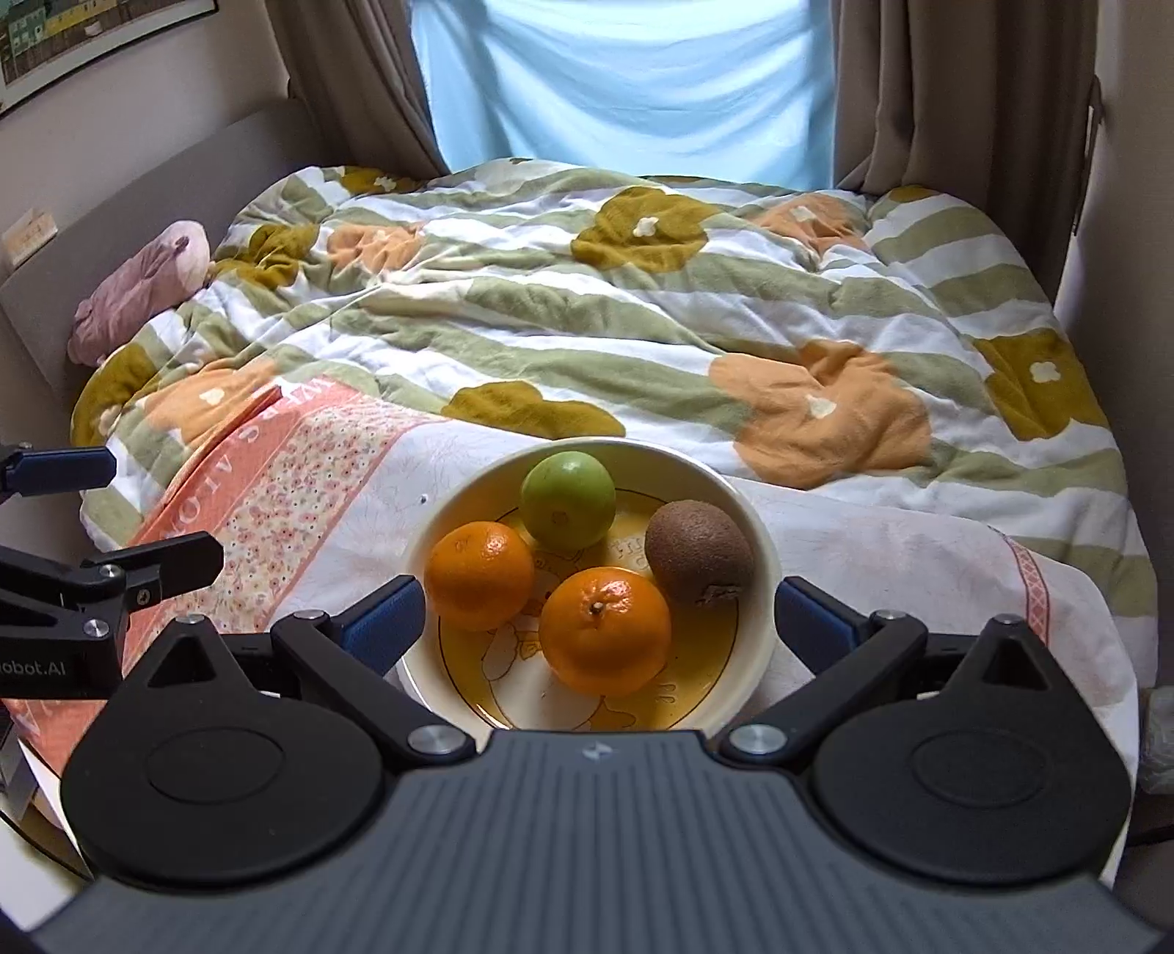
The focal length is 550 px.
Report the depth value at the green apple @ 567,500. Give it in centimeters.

28.8 cm, roughly.

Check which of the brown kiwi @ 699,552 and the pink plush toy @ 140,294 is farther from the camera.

The pink plush toy is further.

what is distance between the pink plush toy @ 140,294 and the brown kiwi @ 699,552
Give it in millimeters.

Close to 1225 mm.

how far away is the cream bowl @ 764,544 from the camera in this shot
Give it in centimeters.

About 26.8 cm.

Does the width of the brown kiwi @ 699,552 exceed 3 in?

no

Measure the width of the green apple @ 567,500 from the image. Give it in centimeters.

The green apple @ 567,500: about 5.5 cm.

